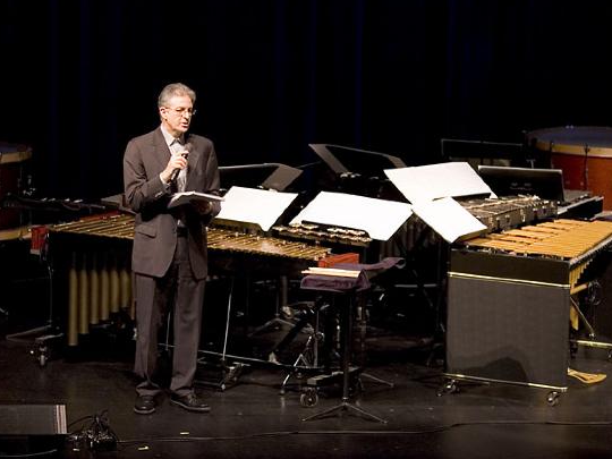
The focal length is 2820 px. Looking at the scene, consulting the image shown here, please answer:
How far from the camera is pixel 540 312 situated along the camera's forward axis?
1502cm

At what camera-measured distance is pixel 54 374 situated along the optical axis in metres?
15.9

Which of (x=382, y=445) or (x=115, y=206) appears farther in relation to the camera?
(x=115, y=206)

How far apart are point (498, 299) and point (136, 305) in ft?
6.37

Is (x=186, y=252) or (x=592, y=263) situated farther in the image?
(x=592, y=263)

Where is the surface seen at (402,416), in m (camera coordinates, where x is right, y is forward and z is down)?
(0.50, 14.67, 0.97)

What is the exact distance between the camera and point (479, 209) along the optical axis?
1613 cm

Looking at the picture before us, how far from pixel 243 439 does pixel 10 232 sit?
5.13 meters

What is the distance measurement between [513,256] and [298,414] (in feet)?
4.71

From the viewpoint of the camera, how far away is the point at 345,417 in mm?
14537

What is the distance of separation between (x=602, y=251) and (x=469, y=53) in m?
4.65

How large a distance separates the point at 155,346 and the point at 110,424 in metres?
0.79

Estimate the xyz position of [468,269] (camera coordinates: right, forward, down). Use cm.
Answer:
(88, 1520, 21)

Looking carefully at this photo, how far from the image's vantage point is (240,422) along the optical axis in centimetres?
1433

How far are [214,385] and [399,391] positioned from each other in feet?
3.35

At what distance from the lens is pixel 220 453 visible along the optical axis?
43.6ft

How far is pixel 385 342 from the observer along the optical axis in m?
17.7

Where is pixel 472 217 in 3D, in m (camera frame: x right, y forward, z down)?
(0.91, 15.38, -0.07)

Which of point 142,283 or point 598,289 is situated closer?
point 142,283

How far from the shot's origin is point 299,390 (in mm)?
15465

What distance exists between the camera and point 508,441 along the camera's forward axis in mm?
13868
